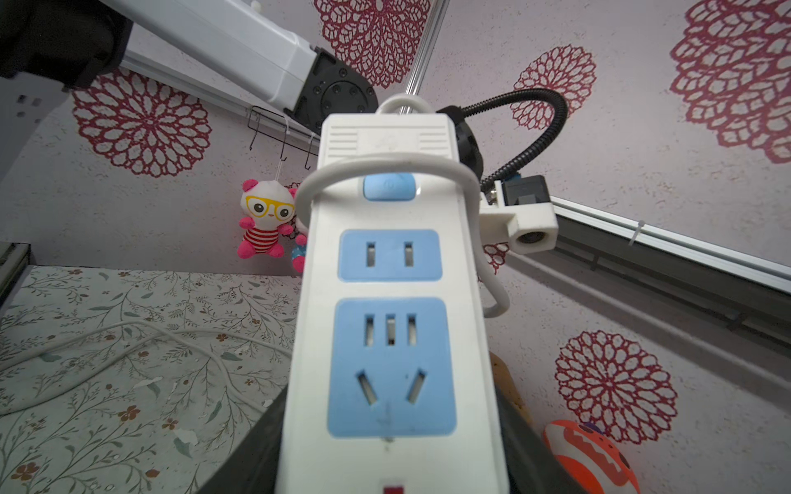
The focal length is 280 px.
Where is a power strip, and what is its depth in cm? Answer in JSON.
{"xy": [391, 422], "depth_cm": 7.6}
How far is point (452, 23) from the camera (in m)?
0.842
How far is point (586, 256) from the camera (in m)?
0.441
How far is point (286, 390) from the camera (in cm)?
8.3
